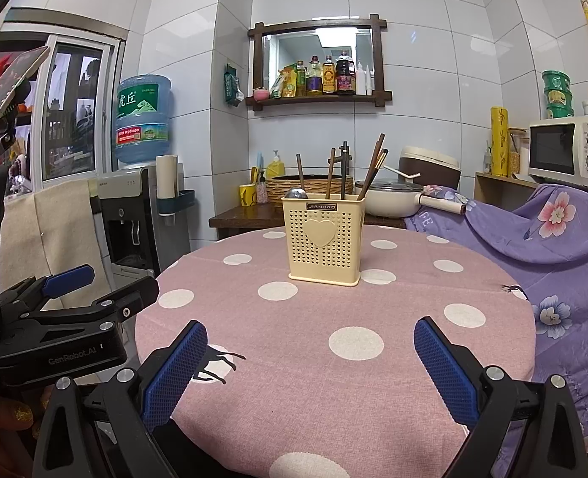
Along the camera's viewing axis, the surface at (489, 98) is 989 mm out.
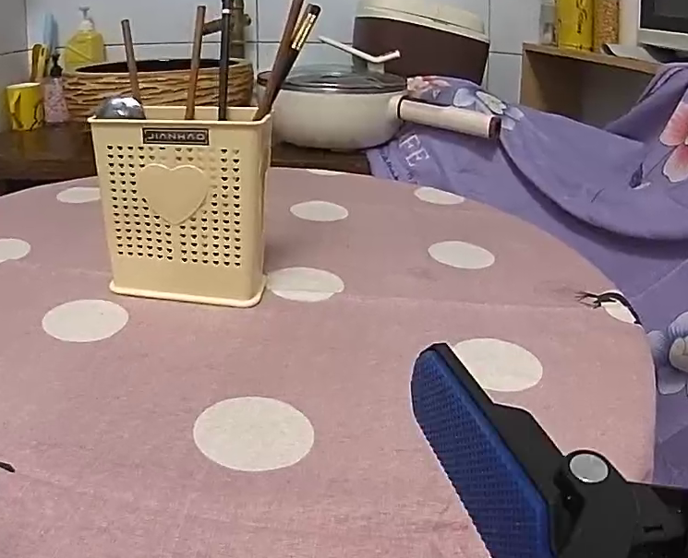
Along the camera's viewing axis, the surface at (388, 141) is 992 mm out.
